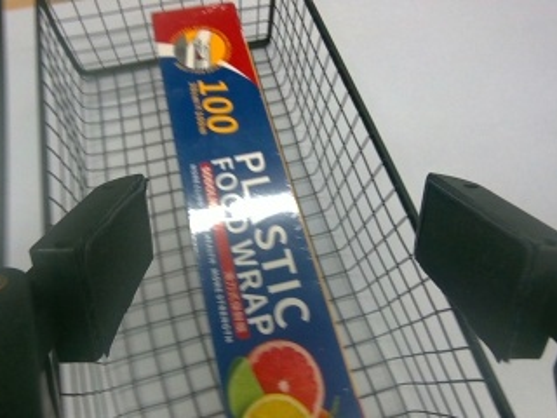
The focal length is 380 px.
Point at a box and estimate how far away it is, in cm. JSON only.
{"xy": [282, 373], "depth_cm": 14.6}
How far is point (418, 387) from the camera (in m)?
0.20
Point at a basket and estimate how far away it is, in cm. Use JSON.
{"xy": [422, 373], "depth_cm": 20.0}
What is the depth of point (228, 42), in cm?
21.7
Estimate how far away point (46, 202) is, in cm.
15.6
